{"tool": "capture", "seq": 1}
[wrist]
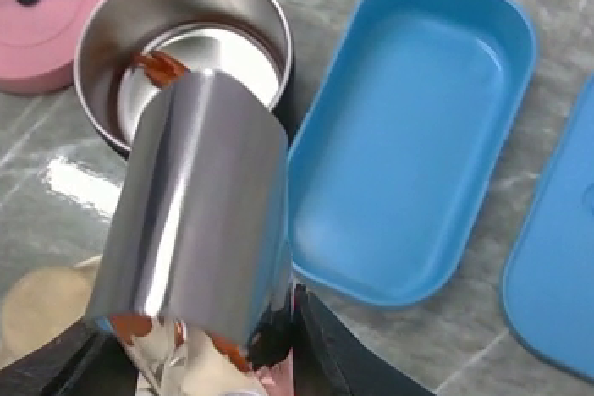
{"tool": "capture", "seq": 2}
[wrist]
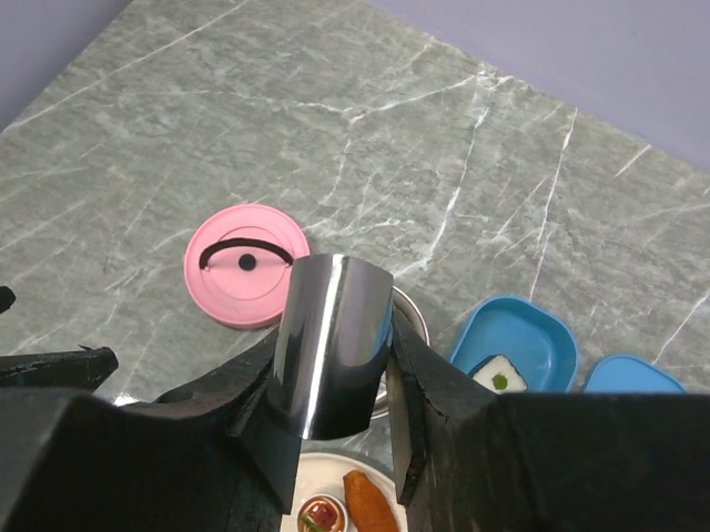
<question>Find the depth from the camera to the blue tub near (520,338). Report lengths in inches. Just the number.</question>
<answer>16.6</answer>
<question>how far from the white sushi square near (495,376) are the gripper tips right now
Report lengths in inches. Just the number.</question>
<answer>11.1</answer>
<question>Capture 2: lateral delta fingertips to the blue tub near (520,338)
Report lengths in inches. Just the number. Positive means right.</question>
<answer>+6.1</answer>
